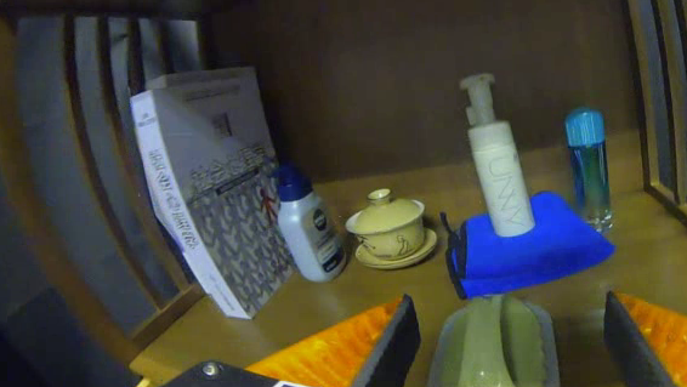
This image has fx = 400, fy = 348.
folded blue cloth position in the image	(523, 246)
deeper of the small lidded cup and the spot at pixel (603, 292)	the small lidded cup
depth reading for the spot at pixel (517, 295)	29.0 cm
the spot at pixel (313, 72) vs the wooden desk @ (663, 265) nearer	the wooden desk @ (663, 265)
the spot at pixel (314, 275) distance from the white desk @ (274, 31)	no white desk in this image
